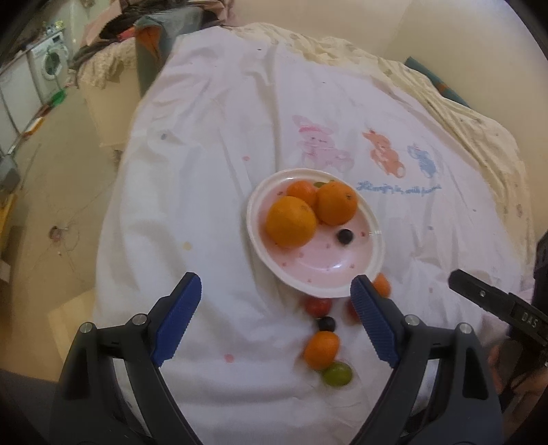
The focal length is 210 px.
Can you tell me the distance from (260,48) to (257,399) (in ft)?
2.822

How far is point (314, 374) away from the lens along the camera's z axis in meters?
0.181

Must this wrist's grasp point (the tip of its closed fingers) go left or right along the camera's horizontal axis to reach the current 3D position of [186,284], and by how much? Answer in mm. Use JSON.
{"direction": "left", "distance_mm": 45}

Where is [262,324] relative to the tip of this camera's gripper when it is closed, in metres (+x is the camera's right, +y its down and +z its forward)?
(-0.014, 0.077, 0.074)

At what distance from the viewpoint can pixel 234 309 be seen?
7.97 inches

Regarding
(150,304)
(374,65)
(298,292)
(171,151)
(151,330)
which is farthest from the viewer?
(374,65)

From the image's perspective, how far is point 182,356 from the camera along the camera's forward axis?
0.528 ft

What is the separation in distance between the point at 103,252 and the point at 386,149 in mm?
580

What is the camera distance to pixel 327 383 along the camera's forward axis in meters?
0.171

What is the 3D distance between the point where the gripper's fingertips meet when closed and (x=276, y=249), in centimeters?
12.4

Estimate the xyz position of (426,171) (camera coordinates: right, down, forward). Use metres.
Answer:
(0.390, -0.125, 0.432)

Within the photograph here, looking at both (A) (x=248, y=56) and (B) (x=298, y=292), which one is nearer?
(B) (x=298, y=292)

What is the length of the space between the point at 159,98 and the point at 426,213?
0.585 metres

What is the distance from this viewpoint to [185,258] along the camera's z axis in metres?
0.204

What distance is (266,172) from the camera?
1.030ft

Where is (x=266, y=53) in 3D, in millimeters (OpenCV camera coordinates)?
(-30, -543, 530)

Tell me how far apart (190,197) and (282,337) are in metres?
0.194

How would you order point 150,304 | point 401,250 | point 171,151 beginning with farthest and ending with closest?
point 401,250
point 171,151
point 150,304

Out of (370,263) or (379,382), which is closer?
(379,382)

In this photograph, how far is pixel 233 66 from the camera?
465 mm

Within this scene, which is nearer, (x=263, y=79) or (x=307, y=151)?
(x=307, y=151)

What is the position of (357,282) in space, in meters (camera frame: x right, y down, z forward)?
(0.044, 0.034, 0.103)

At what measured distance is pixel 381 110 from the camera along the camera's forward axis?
0.539 m

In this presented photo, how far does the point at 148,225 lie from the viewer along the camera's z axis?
0.683ft

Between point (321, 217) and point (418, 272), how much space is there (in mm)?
199

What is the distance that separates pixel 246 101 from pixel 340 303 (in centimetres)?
40.4

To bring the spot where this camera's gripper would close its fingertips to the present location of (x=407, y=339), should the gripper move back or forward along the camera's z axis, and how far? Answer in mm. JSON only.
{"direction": "back", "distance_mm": 72}
